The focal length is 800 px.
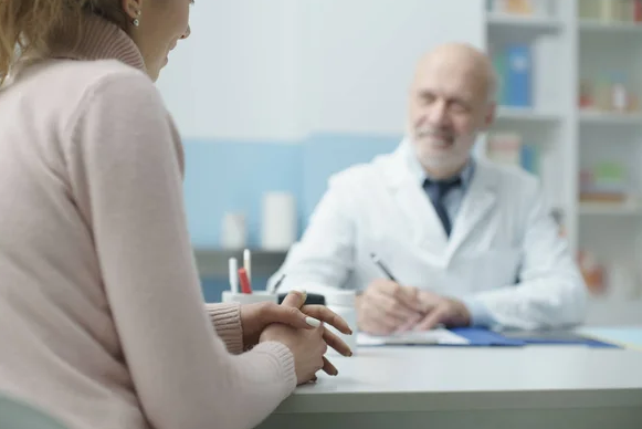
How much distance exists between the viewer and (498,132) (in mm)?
3827

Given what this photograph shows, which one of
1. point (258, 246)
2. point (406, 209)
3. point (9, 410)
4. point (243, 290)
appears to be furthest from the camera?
point (258, 246)

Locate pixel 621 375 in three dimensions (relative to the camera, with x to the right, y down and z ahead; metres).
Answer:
(0.46, 0.24, 1.21)

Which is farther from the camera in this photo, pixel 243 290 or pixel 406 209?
pixel 406 209

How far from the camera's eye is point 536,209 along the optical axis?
2421mm

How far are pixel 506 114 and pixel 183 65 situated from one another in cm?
149

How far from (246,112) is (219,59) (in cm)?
27

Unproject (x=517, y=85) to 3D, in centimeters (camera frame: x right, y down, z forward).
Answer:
(92, -60, 373)

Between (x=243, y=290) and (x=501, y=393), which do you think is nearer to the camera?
(x=501, y=393)

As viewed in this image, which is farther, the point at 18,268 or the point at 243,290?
the point at 243,290

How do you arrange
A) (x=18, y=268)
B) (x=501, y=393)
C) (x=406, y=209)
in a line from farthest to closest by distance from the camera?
(x=406, y=209)
(x=501, y=393)
(x=18, y=268)

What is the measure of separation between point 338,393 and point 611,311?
3.09 m

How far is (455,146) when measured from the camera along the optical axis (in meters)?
2.41

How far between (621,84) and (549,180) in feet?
2.28

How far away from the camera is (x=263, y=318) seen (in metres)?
1.11

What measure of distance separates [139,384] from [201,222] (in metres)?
2.80

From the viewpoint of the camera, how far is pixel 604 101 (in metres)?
3.99

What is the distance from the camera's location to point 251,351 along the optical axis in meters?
0.97

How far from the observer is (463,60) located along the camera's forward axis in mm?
2441

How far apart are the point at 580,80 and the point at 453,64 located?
1881mm

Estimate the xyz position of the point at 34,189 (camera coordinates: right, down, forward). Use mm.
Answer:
(-281, -24, 785)

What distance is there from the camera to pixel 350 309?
55.7 inches

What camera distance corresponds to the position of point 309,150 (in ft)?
11.2
